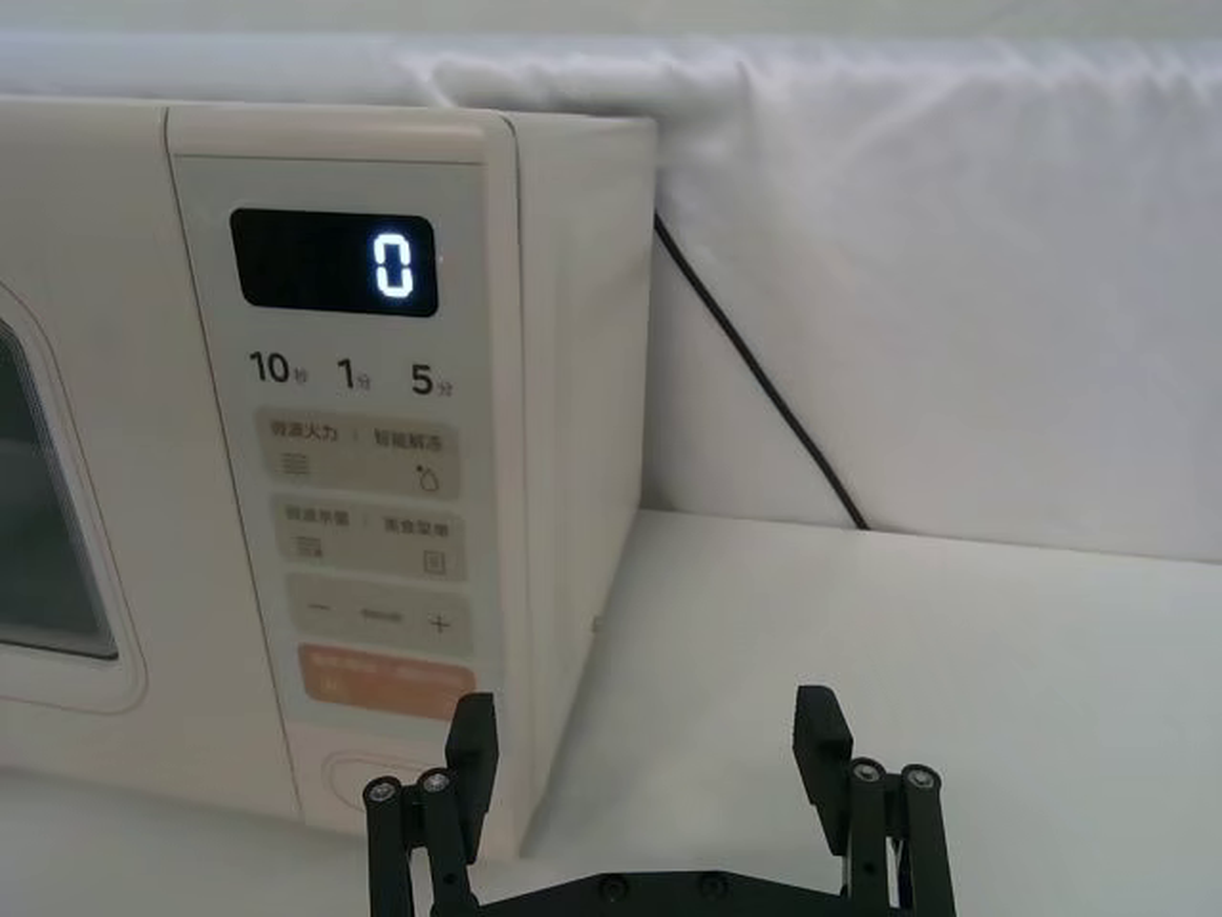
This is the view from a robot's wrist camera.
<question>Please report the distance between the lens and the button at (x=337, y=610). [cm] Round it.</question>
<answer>Approx. 22 cm</answer>
